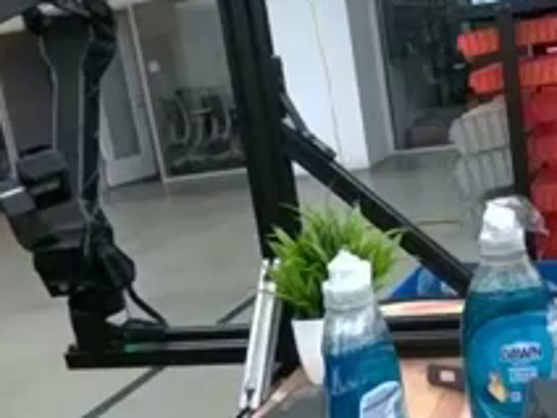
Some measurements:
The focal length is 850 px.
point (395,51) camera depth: 5.50 meters
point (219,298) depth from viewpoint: 3.74 meters
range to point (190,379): 3.21 meters
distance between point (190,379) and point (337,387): 2.77 meters
